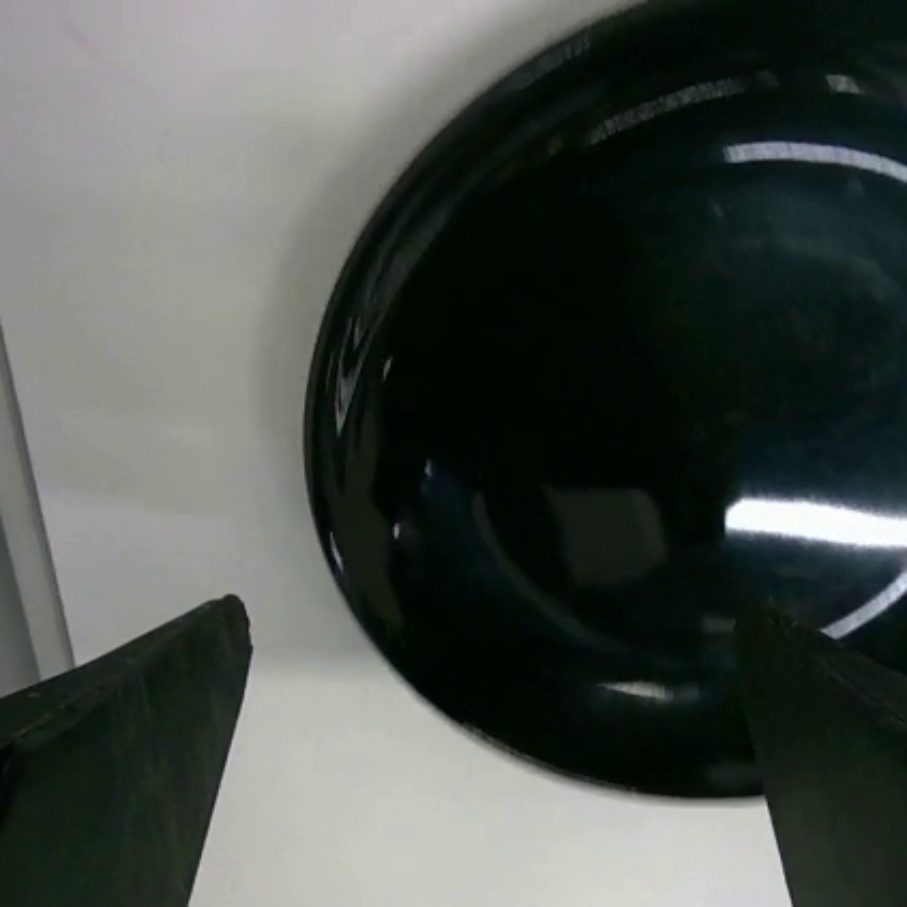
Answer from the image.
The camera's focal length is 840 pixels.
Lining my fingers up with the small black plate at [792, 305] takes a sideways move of 4.9 cm to the right.
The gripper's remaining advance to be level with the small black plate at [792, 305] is 2.8 cm.
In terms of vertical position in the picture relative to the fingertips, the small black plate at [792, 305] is further up.
